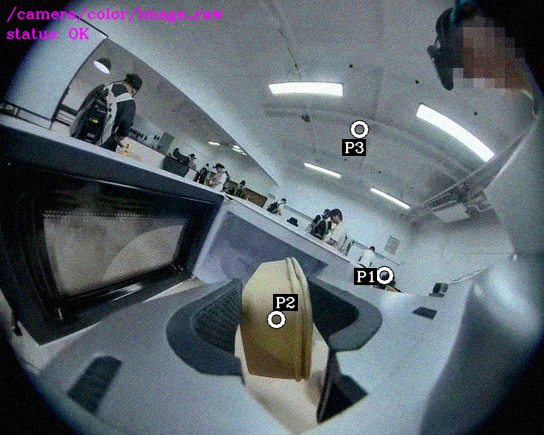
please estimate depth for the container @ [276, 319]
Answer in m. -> 0.08 m from the camera.
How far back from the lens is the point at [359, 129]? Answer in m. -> Around 2.01 m.
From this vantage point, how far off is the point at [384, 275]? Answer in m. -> The depth is 3.52 m.
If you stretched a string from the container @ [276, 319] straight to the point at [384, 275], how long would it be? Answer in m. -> Best guess: 5.68 m.
